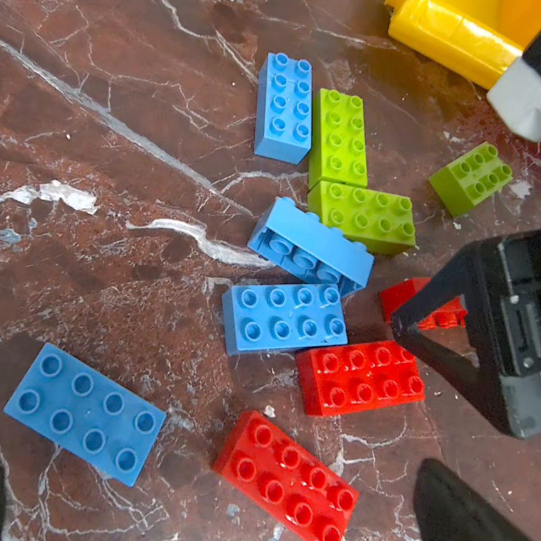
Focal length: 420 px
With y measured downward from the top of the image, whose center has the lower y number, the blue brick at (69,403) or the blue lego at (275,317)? the blue lego
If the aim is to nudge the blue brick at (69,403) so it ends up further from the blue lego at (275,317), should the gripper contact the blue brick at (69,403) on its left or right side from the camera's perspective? right
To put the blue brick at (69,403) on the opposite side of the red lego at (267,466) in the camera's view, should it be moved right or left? right
